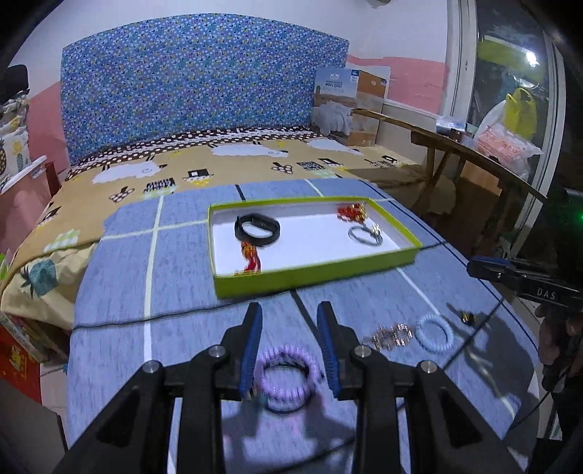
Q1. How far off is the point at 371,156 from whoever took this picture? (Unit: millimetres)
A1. 1117 millimetres.

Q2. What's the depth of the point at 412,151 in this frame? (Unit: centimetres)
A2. 118.7 centimetres from the camera.

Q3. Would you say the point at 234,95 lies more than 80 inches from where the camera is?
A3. No

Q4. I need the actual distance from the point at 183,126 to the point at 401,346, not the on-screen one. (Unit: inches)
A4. Estimated: 56.6 inches.

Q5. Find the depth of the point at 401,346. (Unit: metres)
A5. It's roughly 0.192 metres from the lens.

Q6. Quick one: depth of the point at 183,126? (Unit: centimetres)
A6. It's about 108.9 centimetres away.

